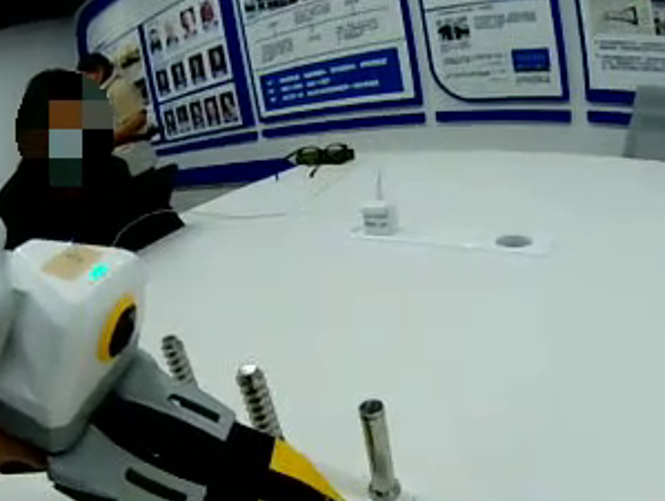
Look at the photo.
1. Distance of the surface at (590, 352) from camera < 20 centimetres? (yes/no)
No
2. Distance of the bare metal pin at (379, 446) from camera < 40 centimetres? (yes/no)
Yes
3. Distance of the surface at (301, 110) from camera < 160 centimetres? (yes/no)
No
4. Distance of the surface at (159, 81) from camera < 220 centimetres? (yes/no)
No
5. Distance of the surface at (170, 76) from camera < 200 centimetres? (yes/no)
No
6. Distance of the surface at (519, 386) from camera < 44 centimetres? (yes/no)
Yes
